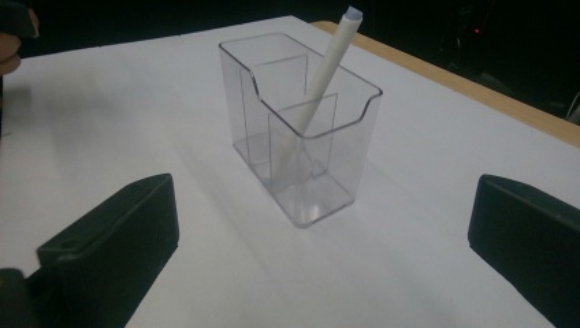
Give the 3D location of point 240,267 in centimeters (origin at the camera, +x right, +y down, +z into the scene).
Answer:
(-3.4, 7.1, 20.4)

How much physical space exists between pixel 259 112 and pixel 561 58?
1911 millimetres

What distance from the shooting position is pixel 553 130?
1.208 feet

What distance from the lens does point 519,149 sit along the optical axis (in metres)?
0.320

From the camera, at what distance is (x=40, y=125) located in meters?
0.317

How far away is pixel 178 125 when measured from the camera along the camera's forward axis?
33.0 centimetres

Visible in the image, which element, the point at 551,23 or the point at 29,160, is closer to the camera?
the point at 29,160

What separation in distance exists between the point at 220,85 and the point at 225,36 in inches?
7.97

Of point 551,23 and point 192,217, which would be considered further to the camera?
point 551,23

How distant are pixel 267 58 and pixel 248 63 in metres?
0.019

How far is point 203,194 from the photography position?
0.830ft

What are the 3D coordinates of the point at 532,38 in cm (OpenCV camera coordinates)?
(131.1, -67.3, 159.1)

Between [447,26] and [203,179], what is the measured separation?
1.779 meters

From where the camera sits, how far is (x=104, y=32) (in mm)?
576

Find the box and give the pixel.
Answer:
(301,129)

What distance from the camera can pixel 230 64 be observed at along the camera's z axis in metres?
0.229

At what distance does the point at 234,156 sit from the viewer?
0.293 meters

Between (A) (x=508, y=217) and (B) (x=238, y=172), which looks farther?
(B) (x=238, y=172)
